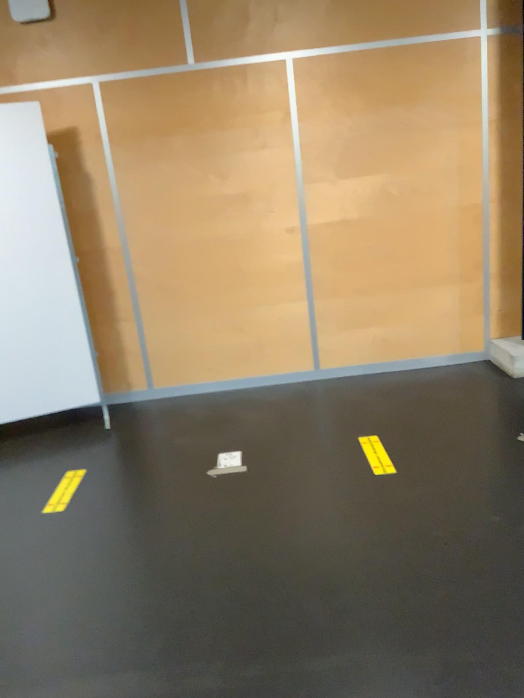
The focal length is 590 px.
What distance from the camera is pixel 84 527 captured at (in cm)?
261

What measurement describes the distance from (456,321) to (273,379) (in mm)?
1313

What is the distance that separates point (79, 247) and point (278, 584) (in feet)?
8.21

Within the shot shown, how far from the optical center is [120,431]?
3.62 metres

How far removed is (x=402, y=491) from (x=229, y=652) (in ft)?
3.62

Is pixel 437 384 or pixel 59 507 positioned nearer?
pixel 59 507

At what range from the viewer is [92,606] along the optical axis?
2105 millimetres

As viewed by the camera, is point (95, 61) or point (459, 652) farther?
point (95, 61)

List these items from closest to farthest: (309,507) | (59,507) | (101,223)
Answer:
(309,507)
(59,507)
(101,223)

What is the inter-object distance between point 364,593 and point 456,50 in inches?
123

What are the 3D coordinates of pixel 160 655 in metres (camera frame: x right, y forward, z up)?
(-0.32, 1.85, -0.96)

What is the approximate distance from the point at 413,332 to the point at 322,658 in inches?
103

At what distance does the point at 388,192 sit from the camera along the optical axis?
12.3 ft

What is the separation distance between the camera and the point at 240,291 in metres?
3.90

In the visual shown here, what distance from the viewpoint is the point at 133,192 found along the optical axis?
3.70 meters

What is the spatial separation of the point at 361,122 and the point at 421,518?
2.42 meters

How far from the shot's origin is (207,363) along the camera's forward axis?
405 centimetres

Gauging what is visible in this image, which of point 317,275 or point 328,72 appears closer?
point 328,72

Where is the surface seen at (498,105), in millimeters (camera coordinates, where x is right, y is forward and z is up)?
(1451, 3588, 1497)

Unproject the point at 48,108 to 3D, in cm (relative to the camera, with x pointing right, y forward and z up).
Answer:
(-128, 350, 145)

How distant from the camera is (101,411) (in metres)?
3.83

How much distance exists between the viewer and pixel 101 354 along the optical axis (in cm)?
401

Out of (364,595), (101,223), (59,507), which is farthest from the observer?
(101,223)
